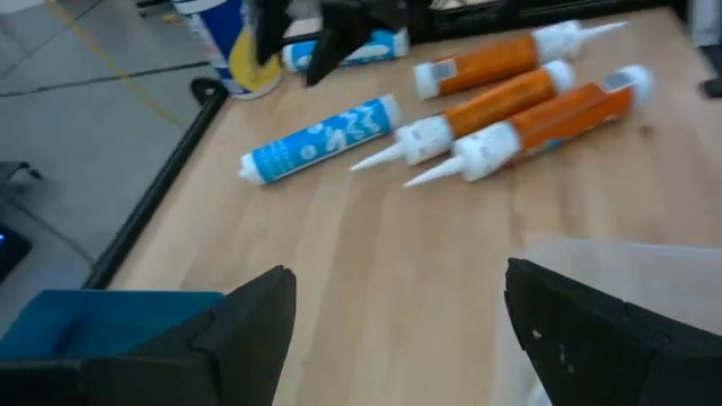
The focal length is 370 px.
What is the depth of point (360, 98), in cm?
57.8
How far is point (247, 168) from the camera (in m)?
0.479
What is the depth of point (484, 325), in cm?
32.1
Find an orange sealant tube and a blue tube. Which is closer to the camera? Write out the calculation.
Orange sealant tube: at (560, 118), depth: about 38.9 cm
Blue tube: at (369, 120), depth: about 48.0 cm
Compare the depths: 38.9 < 48.0
Answer: orange sealant tube
